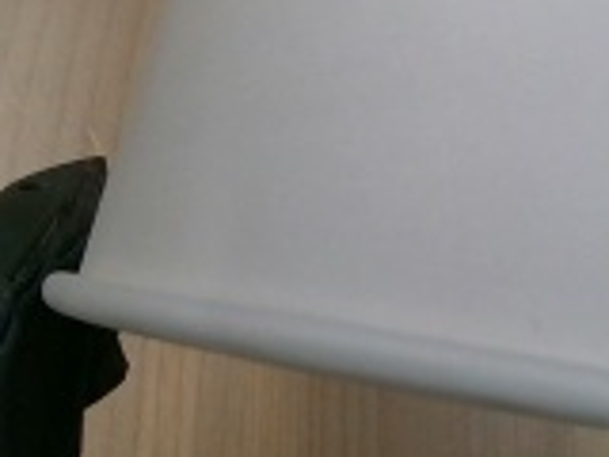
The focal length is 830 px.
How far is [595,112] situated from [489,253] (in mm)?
12

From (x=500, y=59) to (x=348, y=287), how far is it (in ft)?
0.064

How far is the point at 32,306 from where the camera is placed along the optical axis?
0.073 meters

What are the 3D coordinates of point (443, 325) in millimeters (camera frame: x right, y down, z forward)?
(10, 7, 57)

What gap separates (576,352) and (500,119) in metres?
0.017

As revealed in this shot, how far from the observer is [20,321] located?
70 mm

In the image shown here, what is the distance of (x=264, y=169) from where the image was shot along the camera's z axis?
0.206 ft

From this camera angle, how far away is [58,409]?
0.258 feet

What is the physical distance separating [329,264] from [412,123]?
0.039 ft

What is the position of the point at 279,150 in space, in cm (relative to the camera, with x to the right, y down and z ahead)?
(-0.2, -0.6, 6.2)

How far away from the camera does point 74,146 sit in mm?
194

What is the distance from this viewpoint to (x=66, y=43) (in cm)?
20.0

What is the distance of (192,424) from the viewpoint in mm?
180

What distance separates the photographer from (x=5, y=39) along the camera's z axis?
197mm

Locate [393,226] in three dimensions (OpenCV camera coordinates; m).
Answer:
(0.006, 0.000, 0.059)

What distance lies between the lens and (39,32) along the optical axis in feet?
0.654
